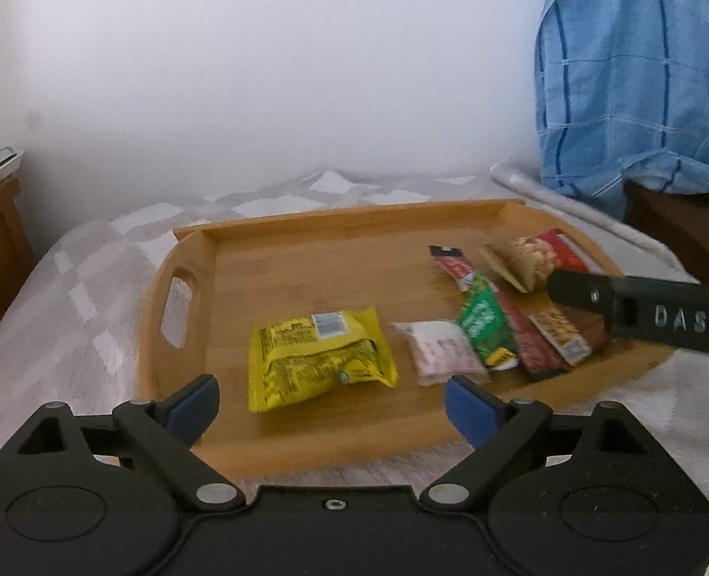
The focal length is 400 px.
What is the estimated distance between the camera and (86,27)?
376 millimetres

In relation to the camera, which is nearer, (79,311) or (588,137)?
(79,311)

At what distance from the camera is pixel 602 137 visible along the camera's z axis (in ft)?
1.749

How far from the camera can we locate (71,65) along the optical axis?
15.79 inches

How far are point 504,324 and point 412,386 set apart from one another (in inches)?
2.68

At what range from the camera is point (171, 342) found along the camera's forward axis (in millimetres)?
262

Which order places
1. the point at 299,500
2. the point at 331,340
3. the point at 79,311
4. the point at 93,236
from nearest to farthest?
1. the point at 299,500
2. the point at 331,340
3. the point at 79,311
4. the point at 93,236

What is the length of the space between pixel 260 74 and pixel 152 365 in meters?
0.451

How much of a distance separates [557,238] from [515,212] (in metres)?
0.097

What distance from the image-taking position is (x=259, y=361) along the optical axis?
9.24 inches

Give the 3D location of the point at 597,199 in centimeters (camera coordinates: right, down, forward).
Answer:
(39.8, -14.4, 55.1)

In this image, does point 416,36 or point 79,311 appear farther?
point 416,36

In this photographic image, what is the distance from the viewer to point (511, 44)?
0.517m

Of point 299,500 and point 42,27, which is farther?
point 42,27

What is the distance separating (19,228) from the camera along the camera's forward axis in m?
0.422

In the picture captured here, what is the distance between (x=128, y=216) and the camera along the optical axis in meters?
0.506

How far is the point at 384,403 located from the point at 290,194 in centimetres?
38.0

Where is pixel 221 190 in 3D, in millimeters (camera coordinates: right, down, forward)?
(-205, -152, 580)

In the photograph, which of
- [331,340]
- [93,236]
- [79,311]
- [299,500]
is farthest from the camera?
[93,236]

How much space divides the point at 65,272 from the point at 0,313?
132mm

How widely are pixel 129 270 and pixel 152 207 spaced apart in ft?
0.677

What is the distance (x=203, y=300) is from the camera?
11.87 inches

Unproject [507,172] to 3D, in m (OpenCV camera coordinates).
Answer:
(0.247, -0.185, 0.588)
